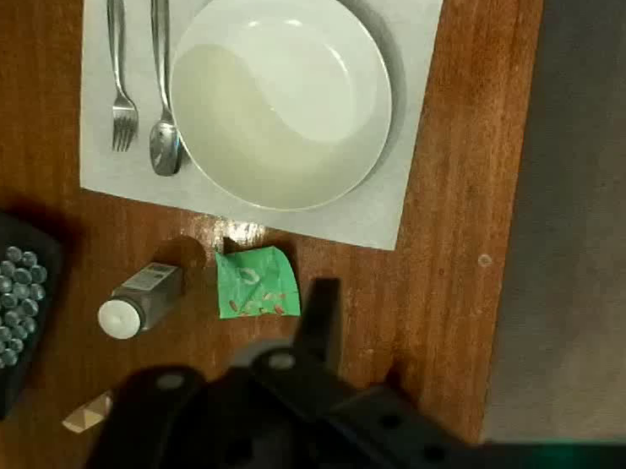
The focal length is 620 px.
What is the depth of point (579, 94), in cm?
131.0
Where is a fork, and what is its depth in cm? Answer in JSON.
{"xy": [119, 63], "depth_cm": 63.4}
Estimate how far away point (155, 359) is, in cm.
73.5
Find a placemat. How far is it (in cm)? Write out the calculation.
Pixel: (367, 213)
Edge pixels: (82, 48), (420, 113)
Apparent size = √((420 - 82)² + (113 - 48)²) = 344 px
Real size ≈ 35.2 cm
Depth = focal length × real size / apparent size = 620 × 35.2 / 344 = 63.4 cm
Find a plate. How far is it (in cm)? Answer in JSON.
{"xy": [282, 98], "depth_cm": 62.2}
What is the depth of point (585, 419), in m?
1.534
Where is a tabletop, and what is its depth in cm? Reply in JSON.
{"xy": [443, 301], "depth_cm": 67.4}
